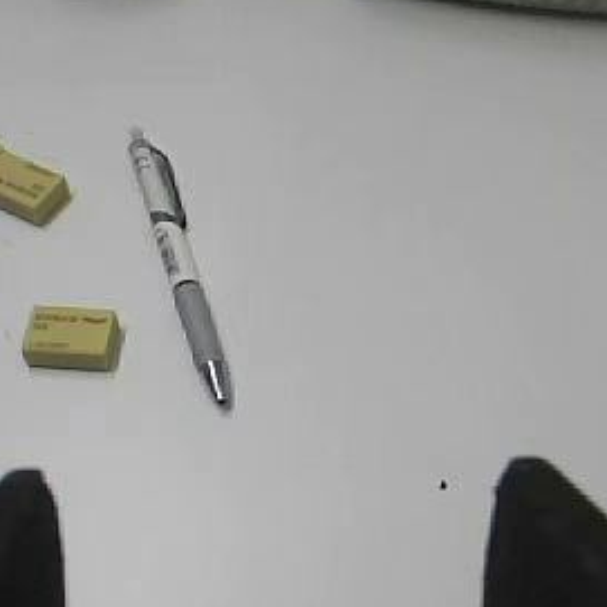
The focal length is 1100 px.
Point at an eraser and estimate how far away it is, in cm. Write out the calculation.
Position in the image: (68, 337)
Edges: (26, 335), (122, 341)
Size in the image = sqrt((122 - 26)**2 + (341 - 335)**2) = 96 px
Physical size ~ 3.3 cm
Depth = focal length * physical size / size in the image = 1100 * 3.3 / 96 = 37.8 cm
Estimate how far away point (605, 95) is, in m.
0.461
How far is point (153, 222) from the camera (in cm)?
42.2
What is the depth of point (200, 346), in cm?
38.2
